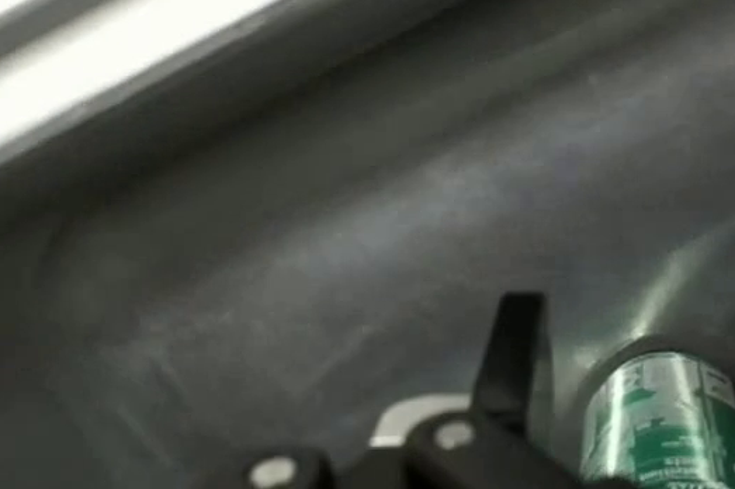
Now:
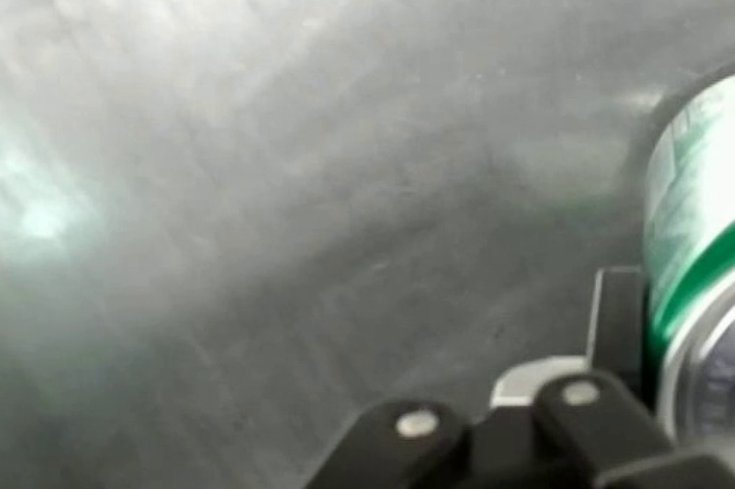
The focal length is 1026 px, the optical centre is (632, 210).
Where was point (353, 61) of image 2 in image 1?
[388, 353]
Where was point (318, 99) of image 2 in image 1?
[365, 378]
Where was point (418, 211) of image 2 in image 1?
hidden
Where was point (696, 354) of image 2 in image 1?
out of view
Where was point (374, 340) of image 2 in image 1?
out of view
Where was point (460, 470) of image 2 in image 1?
on the gripper
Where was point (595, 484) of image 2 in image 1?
on the gripper
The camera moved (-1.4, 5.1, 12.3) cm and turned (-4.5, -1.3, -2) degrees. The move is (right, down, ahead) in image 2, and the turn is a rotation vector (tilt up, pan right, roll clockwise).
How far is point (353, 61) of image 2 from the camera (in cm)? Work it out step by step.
Match in image 1: (388, 353)
Lens distortion: small
Corrected for the turn = (388, 353) rotated by (4.5, 1.3, 2) degrees = (411, 263)
Shift in y = 263 - 61 = 202 px
Pixels from centre = 263 - 210 = 53 px
Depth = (focal length * move down - pixels from centre * move ahead) / shift = (1026 * 5.1 - 53 * 12.3) / 202 = (5232.6 - 651.9) / 202 = 4580.7 / 202 = 22.7 cm
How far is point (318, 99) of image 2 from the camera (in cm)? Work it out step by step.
Match in image 1: (365, 378)
Lens distortion: small
Corrected for the turn = (365, 378) rotated by (4.5, 1.3, 2) degrees = (388, 287)
Shift in y = 287 - 99 = 188 px
Pixels from centre = 287 - 210 = 77 px
Depth = (focal length * move down - pixels from centre * move ahead) / shift = (1026 * 5.1 - 77 * 12.3) / 188 = (5232.6 - 947.1) / 188 = 4285.5 / 188 = 22.8 cm
